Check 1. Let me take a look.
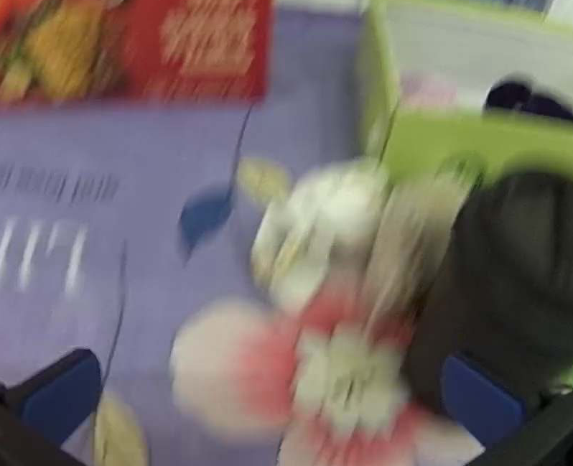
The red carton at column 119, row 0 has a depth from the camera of 32.5cm.
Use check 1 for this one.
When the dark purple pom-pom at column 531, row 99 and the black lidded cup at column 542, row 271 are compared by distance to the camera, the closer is the black lidded cup.
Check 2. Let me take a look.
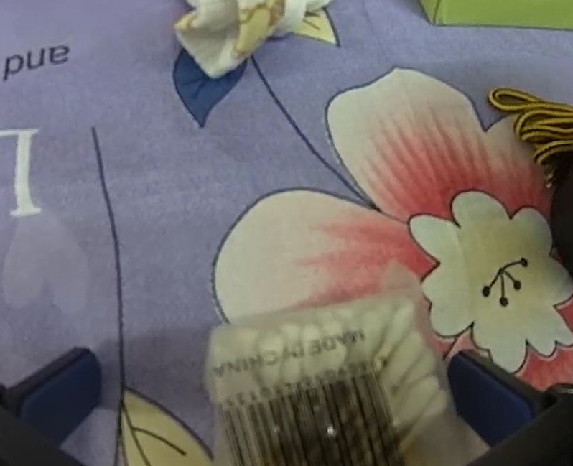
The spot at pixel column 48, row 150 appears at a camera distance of 17.5cm.
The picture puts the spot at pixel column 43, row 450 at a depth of 7.1cm.
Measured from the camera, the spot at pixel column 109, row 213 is 16.5cm away.
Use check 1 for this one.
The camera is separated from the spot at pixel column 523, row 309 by 17.0cm.
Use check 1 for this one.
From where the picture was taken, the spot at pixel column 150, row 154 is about 35.1cm away.
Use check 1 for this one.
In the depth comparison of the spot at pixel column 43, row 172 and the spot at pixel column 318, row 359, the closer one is the spot at pixel column 318, row 359.
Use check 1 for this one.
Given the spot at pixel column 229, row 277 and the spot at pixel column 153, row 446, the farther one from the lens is the spot at pixel column 229, row 277.
